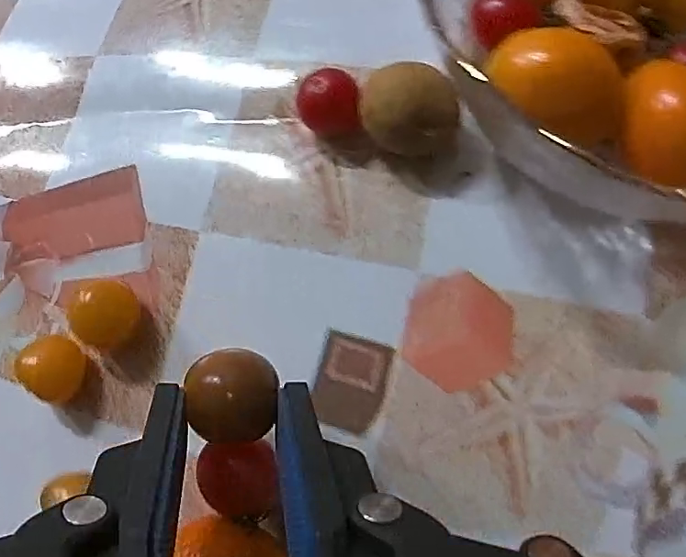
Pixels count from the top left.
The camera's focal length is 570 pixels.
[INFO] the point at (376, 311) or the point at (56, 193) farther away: point at (56, 193)
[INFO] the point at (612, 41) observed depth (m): 0.13
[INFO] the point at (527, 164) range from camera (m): 0.14
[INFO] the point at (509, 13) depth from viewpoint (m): 0.14
